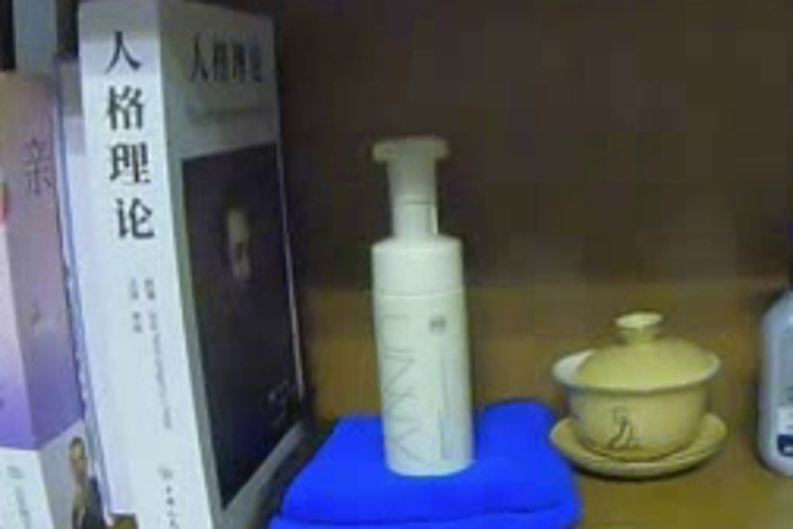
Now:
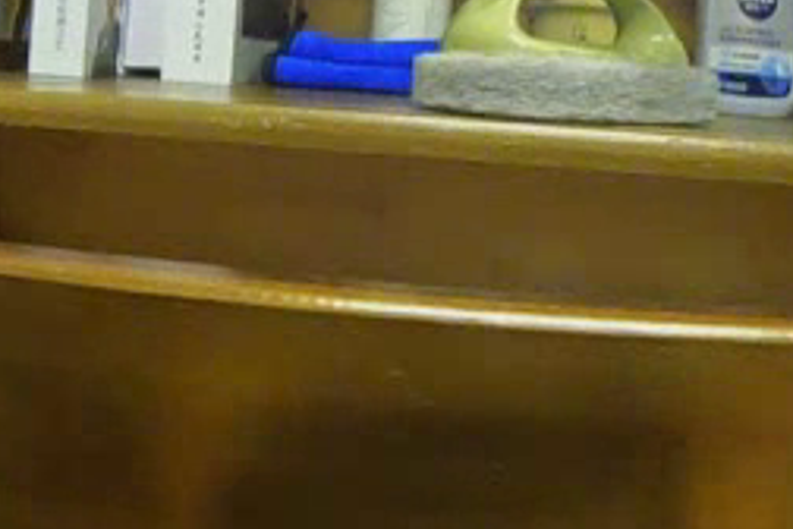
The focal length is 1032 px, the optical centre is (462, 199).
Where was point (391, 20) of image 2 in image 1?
[401, 430]
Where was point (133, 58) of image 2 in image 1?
[120, 513]
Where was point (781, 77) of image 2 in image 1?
out of view
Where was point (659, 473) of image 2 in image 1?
out of view
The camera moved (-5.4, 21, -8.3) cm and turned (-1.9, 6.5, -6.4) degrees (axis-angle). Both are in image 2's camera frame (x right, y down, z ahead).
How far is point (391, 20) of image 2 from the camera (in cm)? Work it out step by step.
Same point in image 1: (401, 430)
Lens distortion: too large to triangulate
Depth: about 54.6 cm
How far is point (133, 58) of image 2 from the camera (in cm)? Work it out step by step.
Same point in image 1: (120, 513)
Lens distortion: too large to triangulate
Depth: about 49.9 cm
